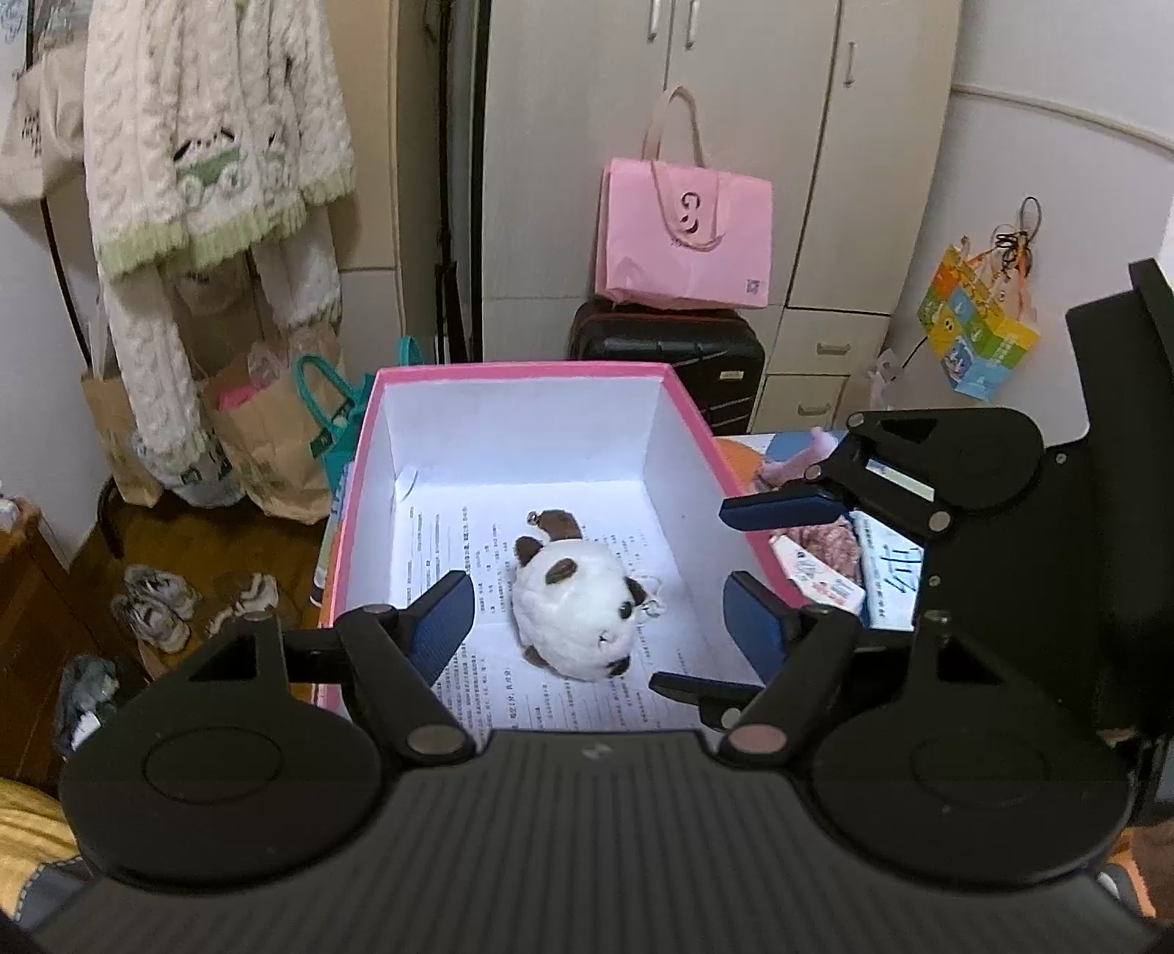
**in camera coordinates (x right, y forward, z up), what is the position of the white plush toy? use cm.**
-0.8, 27.0, -7.5

